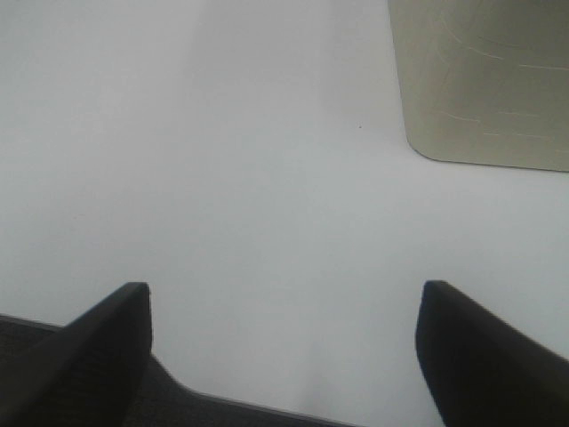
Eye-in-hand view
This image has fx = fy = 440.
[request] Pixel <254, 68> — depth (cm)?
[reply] 48.0 cm
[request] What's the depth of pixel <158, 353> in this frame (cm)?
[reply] 31.2 cm
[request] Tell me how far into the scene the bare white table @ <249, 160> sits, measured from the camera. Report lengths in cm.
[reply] 41.1 cm
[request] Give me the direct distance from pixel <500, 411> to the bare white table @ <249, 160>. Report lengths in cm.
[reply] 34.5 cm
